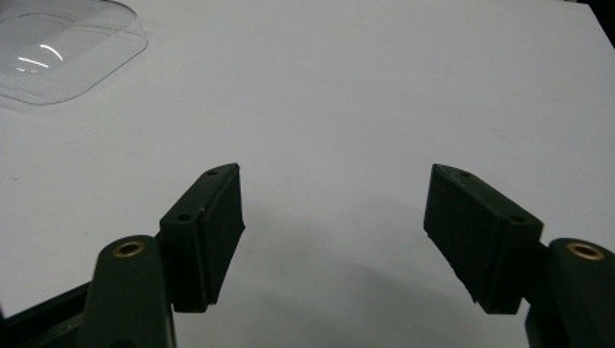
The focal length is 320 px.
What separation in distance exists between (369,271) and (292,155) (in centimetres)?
6.8

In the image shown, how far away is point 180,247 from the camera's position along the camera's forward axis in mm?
67

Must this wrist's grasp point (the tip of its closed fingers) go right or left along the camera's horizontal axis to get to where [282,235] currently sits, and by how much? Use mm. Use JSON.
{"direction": "left", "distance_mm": 19}

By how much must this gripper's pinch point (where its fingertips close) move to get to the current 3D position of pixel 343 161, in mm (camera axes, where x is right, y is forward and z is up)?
(9, 45, 13)

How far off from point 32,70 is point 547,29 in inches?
15.04

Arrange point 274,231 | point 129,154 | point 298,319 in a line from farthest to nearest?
1. point 129,154
2. point 274,231
3. point 298,319

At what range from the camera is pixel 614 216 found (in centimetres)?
13.9

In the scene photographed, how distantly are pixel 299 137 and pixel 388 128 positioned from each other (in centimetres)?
4.9

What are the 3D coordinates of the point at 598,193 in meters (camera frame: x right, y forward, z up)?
(0.137, 0.147, -0.009)

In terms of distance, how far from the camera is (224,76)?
0.669 feet

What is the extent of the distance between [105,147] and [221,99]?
67 mm

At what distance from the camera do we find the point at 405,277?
119mm

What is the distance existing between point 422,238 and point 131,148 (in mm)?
147

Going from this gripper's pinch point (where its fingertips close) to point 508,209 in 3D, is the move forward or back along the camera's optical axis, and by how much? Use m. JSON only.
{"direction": "back", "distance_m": 0.042}

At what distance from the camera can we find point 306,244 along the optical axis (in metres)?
0.128

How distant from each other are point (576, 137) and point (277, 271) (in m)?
0.177

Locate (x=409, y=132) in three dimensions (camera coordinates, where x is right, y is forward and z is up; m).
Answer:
(0.056, 0.172, 0.022)

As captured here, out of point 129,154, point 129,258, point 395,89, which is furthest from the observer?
point 395,89

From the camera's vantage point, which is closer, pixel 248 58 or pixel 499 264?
pixel 499 264

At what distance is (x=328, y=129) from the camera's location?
17.2 centimetres

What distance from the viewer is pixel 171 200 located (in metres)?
0.140

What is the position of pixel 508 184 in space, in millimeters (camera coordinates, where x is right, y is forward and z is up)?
(96, 149, -5)

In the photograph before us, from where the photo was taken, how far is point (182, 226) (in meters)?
0.066

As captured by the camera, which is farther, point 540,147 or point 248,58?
point 248,58

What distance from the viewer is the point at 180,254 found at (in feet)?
0.222

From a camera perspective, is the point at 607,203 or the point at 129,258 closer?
the point at 129,258

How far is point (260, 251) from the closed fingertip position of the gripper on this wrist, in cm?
3.9
